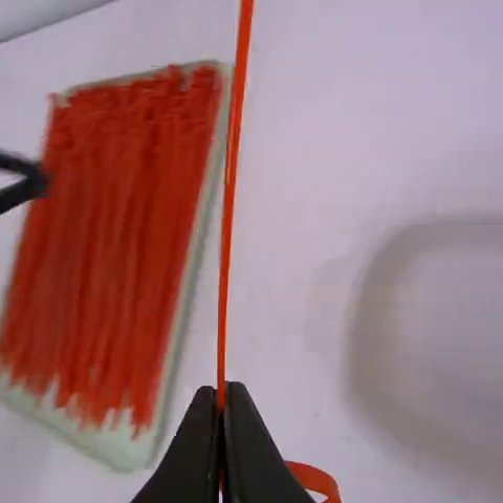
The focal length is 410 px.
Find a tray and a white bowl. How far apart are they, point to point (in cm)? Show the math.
Tray: at (108, 246), depth: about 40.2 cm
White bowl: at (471, 334), depth: about 23.5 cm
Offset across the image: about 26.0 cm
Depth offset = 40.2 - 23.5 = 16.7 cm
Straight-line distance = sqrt(offset across the image^2 + depth offset^2) = sqrt(26.0^2 + 16.7^2) = 30.9 cm
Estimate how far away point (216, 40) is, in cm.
39.5
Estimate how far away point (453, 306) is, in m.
0.24
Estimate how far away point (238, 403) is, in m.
0.08
